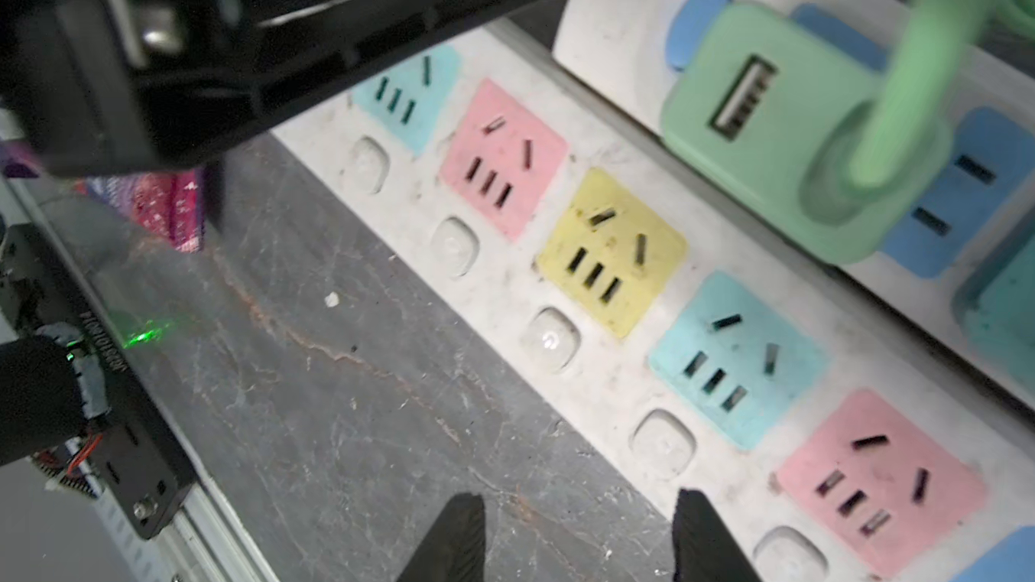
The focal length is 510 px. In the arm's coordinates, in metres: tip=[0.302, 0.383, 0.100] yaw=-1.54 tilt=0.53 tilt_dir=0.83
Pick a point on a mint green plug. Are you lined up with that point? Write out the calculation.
Mint green plug: at (768, 108)
Spot straight below the gripper: (657, 417)
Gap right in the picture ≈ 0.029 m
Gap up in the picture ≈ 0.072 m
Picture right, in the arm's axes = (cos(yaw), sin(yaw)) = (cos(-1.54), sin(-1.54)) = (0.031, -1.000)
Picture up, in the arm's axes = (-sin(yaw), cos(yaw)) = (1.000, 0.031)
Move = gap right × picture right + gap up × picture up = 0.029 × (0.031, -1.000) + 0.072 × (1.000, 0.031) = (0.073, -0.027) m
Goal = tip + move = (0.302, 0.383) + (0.073, -0.027) = (0.375, 0.356) m
Length of the move = √(0.073² + (-0.027)²) = 0.078 m
Lined up (within 0.02 m)? 0.078 ≥ 0.02, so no
